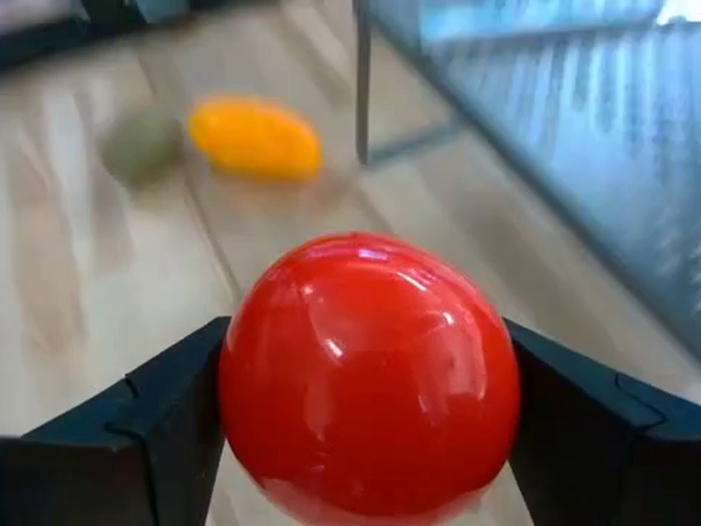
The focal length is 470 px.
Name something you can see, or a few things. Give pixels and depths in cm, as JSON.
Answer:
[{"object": "red ball", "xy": [368, 371], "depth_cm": 7.2}]

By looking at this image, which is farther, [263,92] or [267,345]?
[263,92]

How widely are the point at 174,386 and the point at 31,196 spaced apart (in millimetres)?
392

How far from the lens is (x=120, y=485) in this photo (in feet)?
0.174

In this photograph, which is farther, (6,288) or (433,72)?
(6,288)

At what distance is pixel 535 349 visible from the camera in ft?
0.284

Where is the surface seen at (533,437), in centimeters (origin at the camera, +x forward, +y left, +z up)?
(8.4, -3.1, -3.0)

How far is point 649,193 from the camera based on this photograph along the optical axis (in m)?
0.189

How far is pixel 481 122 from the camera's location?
0.215 metres

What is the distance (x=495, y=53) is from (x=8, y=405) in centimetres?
34.5

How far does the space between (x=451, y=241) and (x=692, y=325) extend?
191 mm

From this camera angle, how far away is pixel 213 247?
343 millimetres

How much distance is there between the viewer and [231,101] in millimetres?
359

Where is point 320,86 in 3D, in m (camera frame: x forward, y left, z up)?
(0.442, 0.028, 0.164)

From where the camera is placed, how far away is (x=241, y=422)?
0.077 m

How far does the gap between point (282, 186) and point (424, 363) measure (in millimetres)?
318

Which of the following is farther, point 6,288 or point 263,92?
point 263,92

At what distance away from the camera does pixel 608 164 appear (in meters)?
0.198
